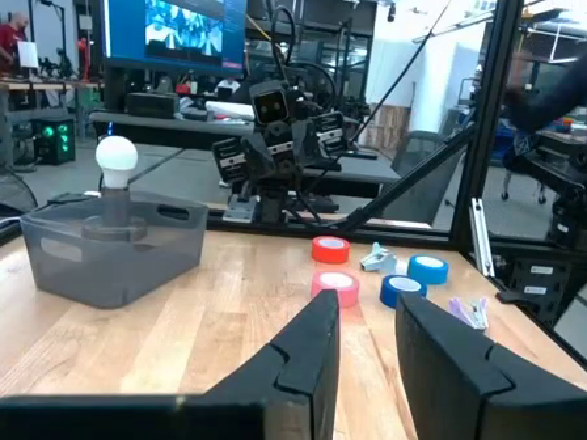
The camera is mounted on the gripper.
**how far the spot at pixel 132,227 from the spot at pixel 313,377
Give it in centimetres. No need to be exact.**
57 cm

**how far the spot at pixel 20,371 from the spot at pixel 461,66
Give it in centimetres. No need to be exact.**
293 cm

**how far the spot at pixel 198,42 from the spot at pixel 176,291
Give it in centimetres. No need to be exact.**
97 cm

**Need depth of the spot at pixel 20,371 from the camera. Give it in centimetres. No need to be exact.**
37 cm

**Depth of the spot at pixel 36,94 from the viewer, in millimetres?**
4580 mm

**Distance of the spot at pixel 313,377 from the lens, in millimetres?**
63 mm

